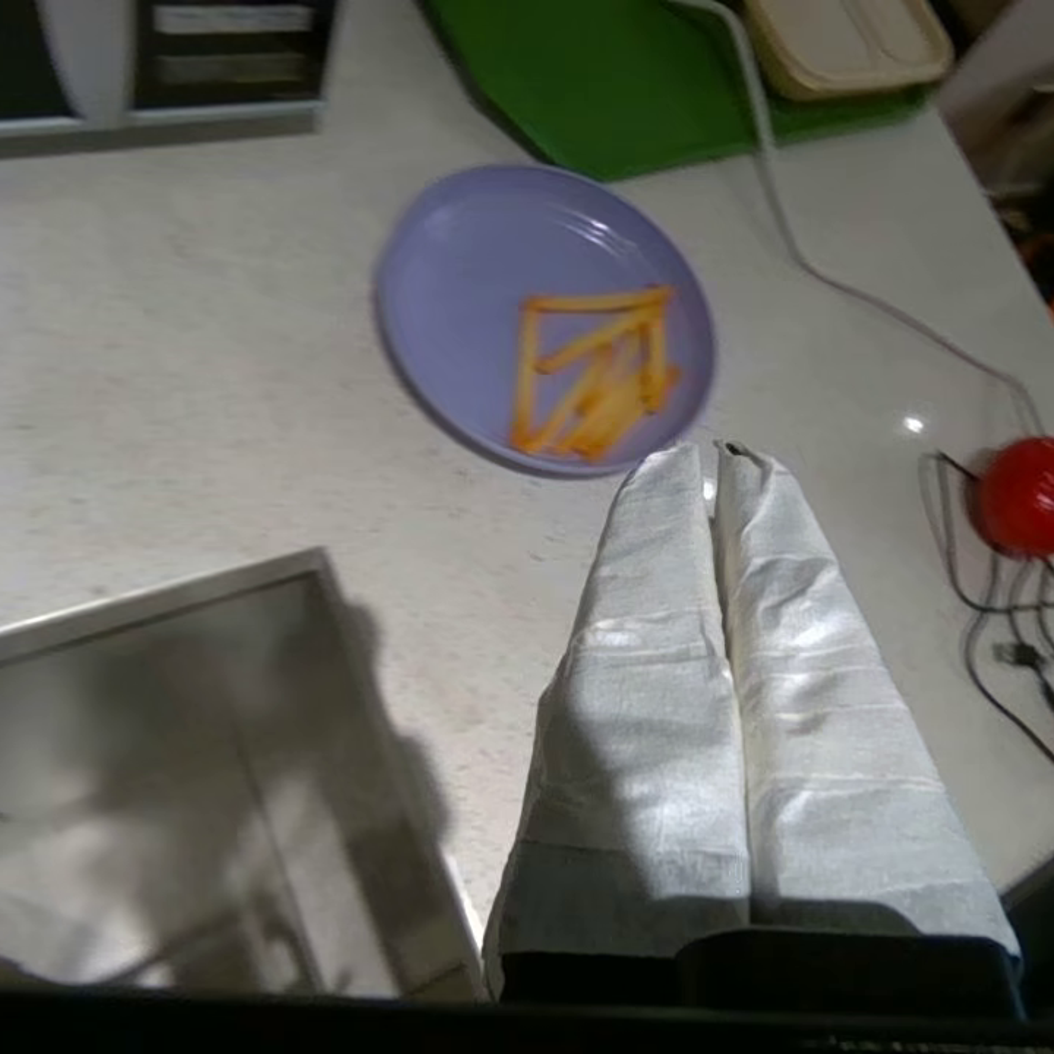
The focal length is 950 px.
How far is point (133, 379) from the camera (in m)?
0.447
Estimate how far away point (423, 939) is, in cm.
43.2
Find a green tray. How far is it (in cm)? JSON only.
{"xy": [602, 75], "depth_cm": 62.6}
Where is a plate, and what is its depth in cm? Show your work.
Pixel: (517, 232)
Opposite edges: (399, 223), (694, 420)
Apparent size = √((694 − 399)² + (420 − 223)²) = 355 px
Real size ≈ 19.5 cm
Depth = focal length × real size ÷ apparent size = 950 × 19.5 ÷ 355 = 52.2 cm
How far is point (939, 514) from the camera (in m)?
0.628
